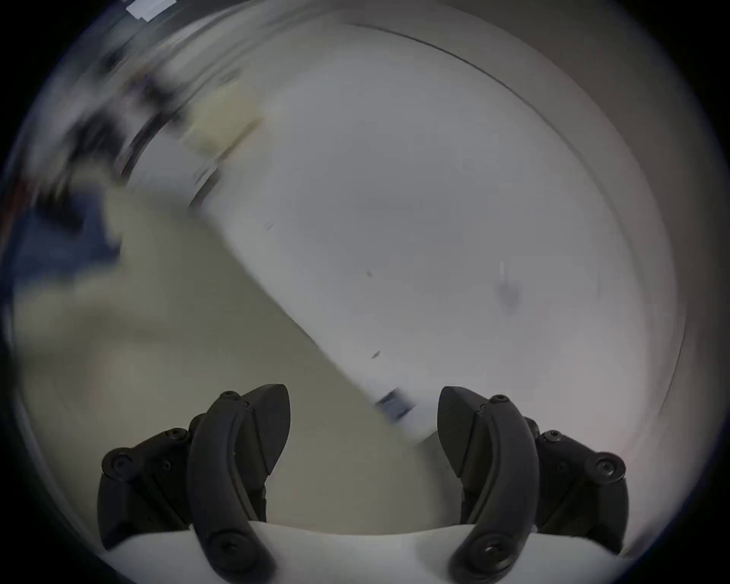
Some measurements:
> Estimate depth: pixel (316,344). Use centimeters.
111.5 cm
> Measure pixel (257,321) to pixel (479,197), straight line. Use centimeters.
134.7 cm
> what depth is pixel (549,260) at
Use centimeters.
109.3 cm
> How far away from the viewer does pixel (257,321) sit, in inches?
30.4 in
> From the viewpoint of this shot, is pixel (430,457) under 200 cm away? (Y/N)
Y
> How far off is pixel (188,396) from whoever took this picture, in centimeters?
29.5 cm
